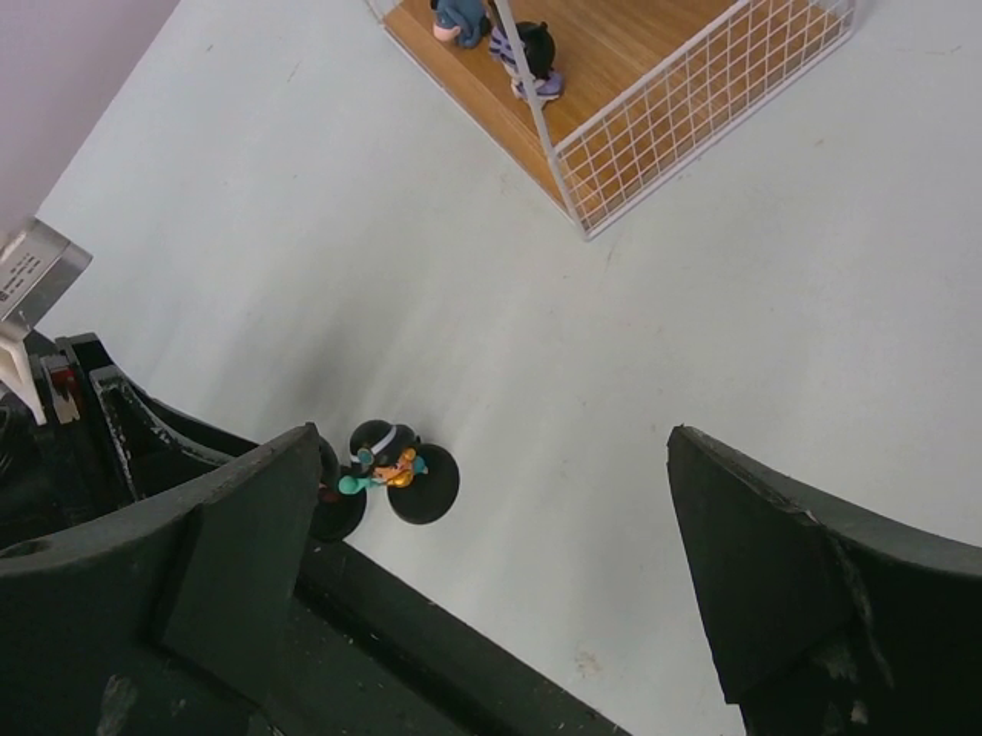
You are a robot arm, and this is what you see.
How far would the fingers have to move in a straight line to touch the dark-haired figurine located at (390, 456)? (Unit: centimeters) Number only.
16.6
